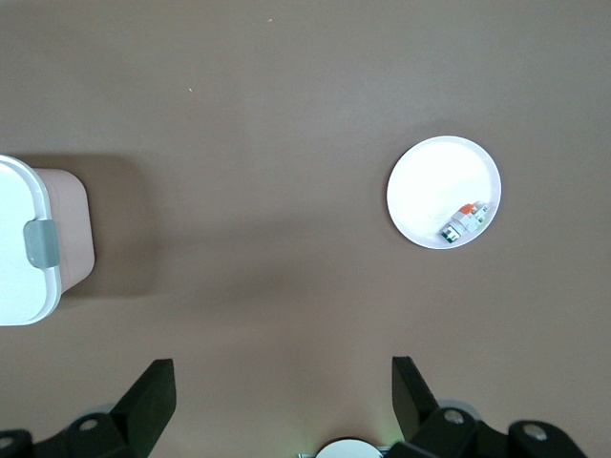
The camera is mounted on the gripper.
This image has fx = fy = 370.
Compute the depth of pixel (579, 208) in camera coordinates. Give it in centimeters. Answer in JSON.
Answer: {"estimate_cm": 61.5}
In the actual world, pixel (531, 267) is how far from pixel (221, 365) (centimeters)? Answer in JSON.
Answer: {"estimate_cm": 58.5}
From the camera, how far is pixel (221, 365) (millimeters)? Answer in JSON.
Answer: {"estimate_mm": 690}
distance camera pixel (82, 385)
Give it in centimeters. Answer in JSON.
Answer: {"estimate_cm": 70.7}
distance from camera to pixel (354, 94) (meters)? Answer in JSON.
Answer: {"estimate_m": 0.593}
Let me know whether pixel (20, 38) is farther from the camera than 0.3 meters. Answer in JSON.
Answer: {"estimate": true}
